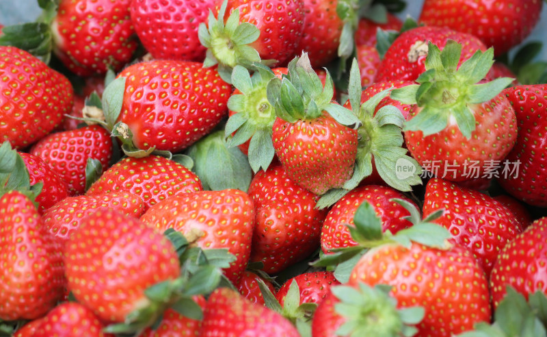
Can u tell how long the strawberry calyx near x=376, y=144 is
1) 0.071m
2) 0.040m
2) 0.040m
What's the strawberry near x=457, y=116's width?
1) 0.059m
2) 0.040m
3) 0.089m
2) 0.040m
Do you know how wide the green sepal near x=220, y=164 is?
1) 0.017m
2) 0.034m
1) 0.017m
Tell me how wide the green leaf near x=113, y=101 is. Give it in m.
0.007m
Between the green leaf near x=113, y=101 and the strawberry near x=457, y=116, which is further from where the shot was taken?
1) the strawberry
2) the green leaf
2) the green leaf
